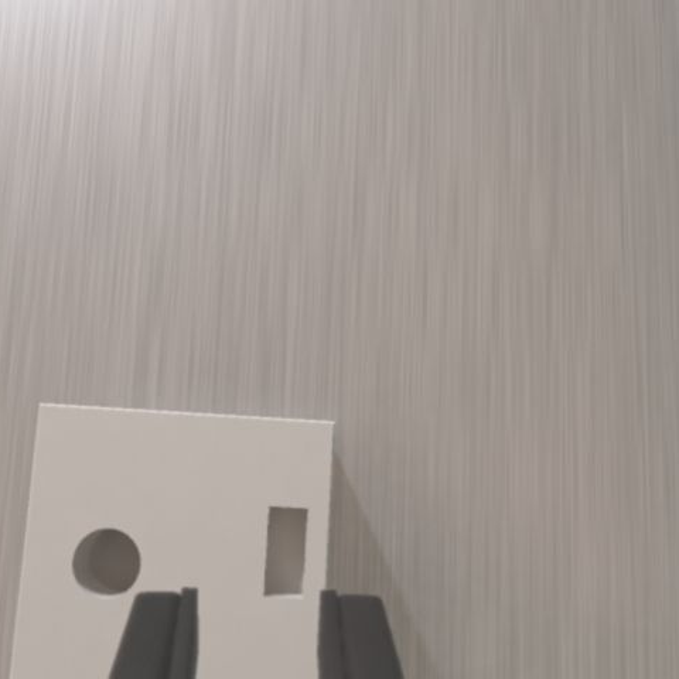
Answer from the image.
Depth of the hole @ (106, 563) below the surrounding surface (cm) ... 1.8cm
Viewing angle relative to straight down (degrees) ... 10°
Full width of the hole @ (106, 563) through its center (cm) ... 1.6cm
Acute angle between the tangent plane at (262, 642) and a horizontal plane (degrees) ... 0°
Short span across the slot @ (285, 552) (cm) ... 0.9cm
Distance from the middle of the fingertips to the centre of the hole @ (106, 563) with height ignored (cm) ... 3.9cm
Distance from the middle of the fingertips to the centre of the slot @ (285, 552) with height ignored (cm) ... 0.3cm
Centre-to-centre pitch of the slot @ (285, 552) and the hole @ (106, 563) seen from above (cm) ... 4.3cm
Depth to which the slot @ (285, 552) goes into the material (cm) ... 0.9cm
